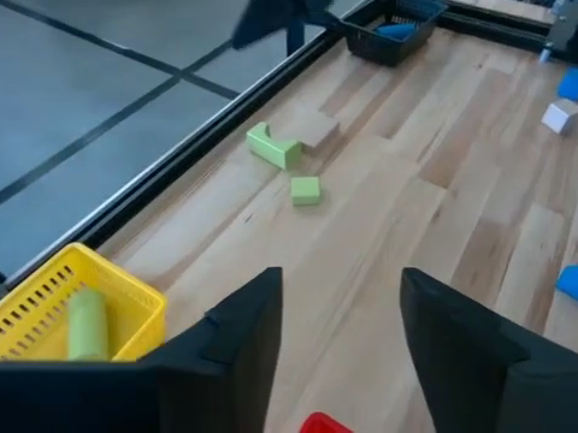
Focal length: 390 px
<question>I'm trying to figure out how much farther back the small green block seen at (304,190) is than point (134,315). Any idea? I need it in inches. Digits only.</question>
<answer>3.3</answer>
<question>Depth to point (506,173), please. I need it in inches. Digits only.</question>
<answer>17.9</answer>
<question>Point (270,354) is how far from the camera? I need it in inches. Digits only.</question>
<answer>3.3</answer>
<question>What depth would a depth sensor at the camera report for point (125,338)? I need it in inches. Digits only.</question>
<answer>13.5</answer>
<question>Please tell me the depth of point (123,131) as seen from the camera. I need it in inches. Digits only.</question>
<answer>78.0</answer>
<question>Now find how far the small green block seen at (304,190) is from point (270,354). I need it in inches. Digits only.</question>
<answer>13.9</answer>
